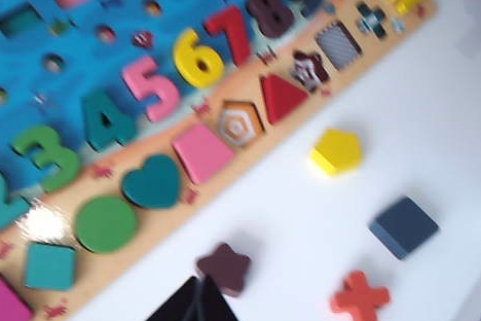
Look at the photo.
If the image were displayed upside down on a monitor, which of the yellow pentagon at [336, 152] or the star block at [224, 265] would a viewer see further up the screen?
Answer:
the star block
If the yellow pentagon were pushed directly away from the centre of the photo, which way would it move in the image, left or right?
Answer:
right
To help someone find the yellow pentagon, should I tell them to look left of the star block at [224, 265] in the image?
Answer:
no
